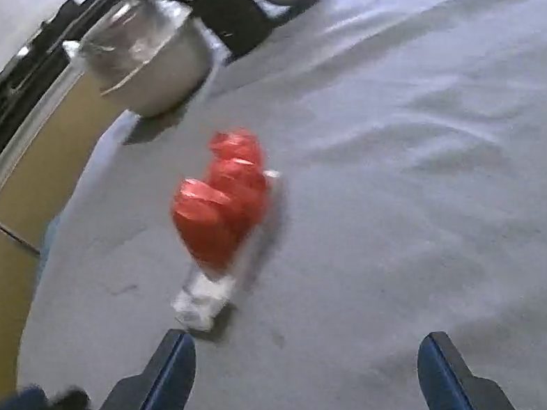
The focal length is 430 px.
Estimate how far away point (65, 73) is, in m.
0.685
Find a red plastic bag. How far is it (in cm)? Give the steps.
Pixel: (204, 211)
Opposite edges: (171, 207), (239, 243)
Apparent size = √((239 - 171)² + (243 - 207)²) = 77 px
True size ≈ 4.7 cm
Distance from the camera = focal length × true size / apparent size = 430 × 4.7 / 77 = 26.2 cm
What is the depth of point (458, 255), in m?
0.205
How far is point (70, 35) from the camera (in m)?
0.701
